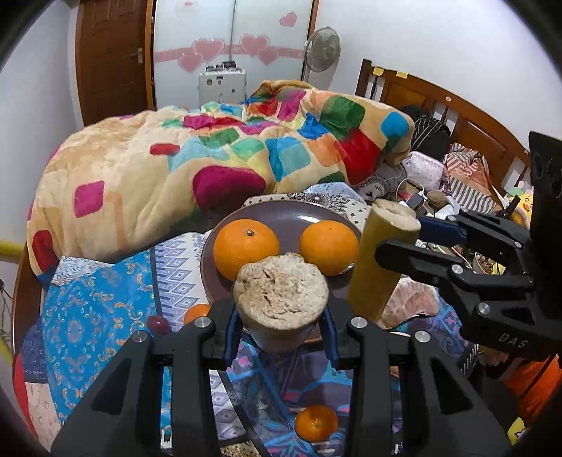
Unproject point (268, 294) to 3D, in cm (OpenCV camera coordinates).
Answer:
(-0.5, 2.8, 8.6)

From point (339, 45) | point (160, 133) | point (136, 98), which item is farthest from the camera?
point (136, 98)

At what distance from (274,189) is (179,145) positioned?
0.31 m

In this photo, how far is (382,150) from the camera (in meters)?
0.55

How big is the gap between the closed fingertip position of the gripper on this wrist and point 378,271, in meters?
0.06

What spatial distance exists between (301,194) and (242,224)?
158 millimetres

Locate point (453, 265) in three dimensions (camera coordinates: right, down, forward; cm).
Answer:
(8.8, 2.0, 8.4)

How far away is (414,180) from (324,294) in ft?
3.09

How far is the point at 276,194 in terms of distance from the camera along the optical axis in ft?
1.19

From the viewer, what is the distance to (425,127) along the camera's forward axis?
834mm

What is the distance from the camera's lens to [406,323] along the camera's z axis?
19.6cm

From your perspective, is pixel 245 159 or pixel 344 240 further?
pixel 245 159

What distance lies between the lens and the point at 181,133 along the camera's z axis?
60.1 centimetres

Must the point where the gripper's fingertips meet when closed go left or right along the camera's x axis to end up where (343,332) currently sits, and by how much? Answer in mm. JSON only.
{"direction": "right", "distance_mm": 24}

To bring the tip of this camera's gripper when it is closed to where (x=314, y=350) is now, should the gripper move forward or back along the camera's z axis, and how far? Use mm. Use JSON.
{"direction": "forward", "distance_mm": 44}

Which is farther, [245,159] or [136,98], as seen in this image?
[136,98]

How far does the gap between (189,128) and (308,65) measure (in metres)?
1.24

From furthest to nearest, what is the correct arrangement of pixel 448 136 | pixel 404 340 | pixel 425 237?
1. pixel 448 136
2. pixel 425 237
3. pixel 404 340

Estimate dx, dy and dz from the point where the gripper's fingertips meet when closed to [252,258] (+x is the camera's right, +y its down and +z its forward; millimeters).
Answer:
(-26, -7, 58)

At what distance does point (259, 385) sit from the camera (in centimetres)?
14.8

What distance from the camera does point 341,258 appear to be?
203 mm

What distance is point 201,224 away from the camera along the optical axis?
0.42 m

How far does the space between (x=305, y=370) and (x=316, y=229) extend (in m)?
0.14

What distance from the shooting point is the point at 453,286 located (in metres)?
0.08

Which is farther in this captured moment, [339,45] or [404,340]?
[339,45]

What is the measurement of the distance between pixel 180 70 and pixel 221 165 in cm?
167.1

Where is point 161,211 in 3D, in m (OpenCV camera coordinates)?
(-0.229, -0.030, 0.364)
